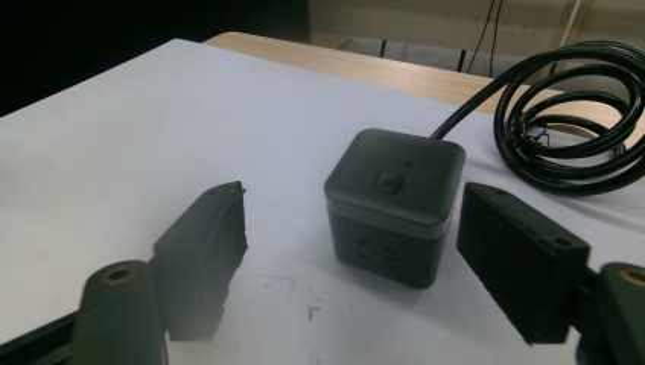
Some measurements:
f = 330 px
Can you see a cube? yes
